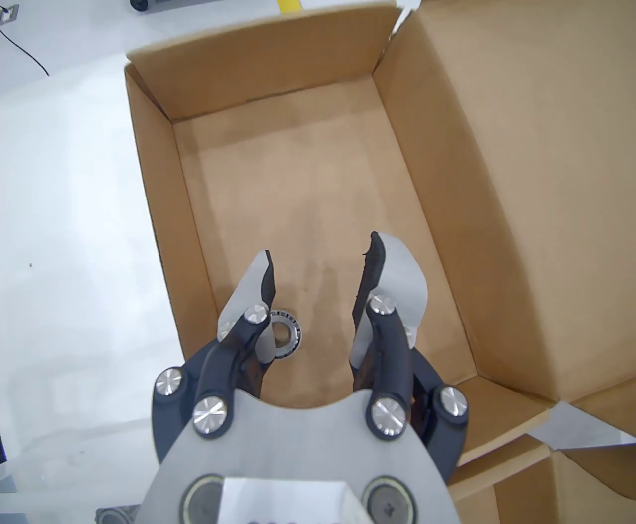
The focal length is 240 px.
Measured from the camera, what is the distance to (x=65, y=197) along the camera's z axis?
20.5 centimetres

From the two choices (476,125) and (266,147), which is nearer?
(476,125)

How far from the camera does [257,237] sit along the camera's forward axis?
0.666ft

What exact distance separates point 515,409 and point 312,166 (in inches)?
9.31

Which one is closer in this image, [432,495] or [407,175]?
[432,495]

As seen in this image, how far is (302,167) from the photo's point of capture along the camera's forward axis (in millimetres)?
213

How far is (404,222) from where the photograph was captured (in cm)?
21.1

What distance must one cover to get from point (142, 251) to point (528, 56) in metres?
0.33

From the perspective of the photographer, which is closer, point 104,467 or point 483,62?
point 483,62

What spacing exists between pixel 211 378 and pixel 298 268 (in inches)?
5.47

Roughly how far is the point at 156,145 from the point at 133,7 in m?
1.36

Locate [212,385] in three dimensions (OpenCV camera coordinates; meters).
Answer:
(-0.027, 0.036, 0.064)

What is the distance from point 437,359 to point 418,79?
0.756ft

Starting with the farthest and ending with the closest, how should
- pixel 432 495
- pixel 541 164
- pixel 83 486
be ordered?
pixel 83 486 → pixel 541 164 → pixel 432 495

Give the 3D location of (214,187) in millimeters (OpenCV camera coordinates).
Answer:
(-85, -57, 206)

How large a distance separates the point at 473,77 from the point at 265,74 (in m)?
0.16

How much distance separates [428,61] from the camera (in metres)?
0.17

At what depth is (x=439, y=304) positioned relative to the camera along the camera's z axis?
0.667 feet

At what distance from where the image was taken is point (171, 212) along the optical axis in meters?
0.17

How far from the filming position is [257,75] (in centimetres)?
19.4

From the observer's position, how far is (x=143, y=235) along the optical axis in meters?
0.20

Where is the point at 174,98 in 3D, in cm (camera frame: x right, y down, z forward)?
(-11.3, -12.8, 19.0)

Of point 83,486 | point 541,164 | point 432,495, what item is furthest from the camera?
point 83,486
